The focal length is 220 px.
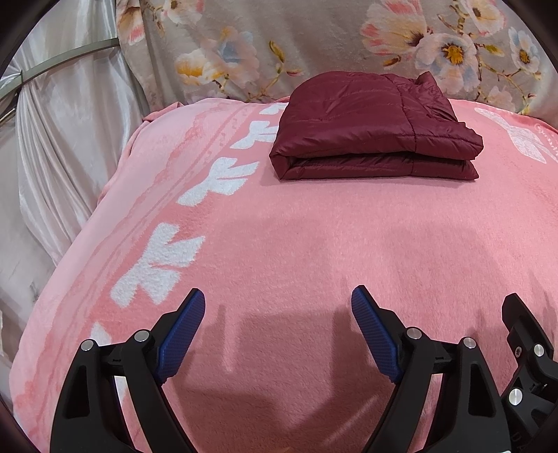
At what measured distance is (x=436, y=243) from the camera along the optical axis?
138 mm

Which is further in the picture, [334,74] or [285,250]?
[334,74]

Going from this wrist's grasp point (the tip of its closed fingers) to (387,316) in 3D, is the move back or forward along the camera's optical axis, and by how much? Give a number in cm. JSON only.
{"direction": "back", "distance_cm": 5.0}

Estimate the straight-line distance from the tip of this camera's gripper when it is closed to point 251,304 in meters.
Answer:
0.028

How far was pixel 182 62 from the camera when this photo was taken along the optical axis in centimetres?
44.1

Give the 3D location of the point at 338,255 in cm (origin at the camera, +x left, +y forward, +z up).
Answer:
(-4.4, 15.7, -1.6)

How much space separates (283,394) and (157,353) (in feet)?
0.250

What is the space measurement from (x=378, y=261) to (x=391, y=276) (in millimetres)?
15

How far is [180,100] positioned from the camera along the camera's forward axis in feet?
1.834

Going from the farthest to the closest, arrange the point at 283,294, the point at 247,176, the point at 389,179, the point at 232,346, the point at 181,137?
the point at 181,137 > the point at 247,176 > the point at 389,179 > the point at 283,294 > the point at 232,346

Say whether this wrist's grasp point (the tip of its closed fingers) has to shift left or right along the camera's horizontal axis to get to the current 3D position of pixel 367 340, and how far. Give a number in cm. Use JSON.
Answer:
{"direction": "right", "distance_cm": 4.1}

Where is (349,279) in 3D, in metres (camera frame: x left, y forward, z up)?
(-0.048, 0.140, -0.031)

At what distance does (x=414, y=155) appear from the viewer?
182 mm

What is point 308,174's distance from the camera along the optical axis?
9.01 inches

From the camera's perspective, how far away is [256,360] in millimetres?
115

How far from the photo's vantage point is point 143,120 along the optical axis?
0.508 metres

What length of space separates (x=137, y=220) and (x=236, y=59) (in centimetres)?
49.2

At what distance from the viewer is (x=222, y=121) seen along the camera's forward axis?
1.358 ft

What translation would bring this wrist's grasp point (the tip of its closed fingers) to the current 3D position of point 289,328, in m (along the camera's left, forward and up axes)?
(-0.006, -0.004, -0.025)

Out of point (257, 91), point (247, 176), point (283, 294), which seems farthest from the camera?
point (257, 91)

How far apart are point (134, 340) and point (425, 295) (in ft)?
0.530

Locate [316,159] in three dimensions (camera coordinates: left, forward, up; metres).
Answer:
(-0.039, 0.219, 0.080)

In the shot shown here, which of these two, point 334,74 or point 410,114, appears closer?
point 410,114

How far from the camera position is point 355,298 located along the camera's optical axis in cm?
10.7

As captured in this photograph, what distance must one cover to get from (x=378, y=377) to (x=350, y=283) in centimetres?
6.6

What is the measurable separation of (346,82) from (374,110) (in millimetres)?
118

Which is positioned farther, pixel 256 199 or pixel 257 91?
pixel 257 91
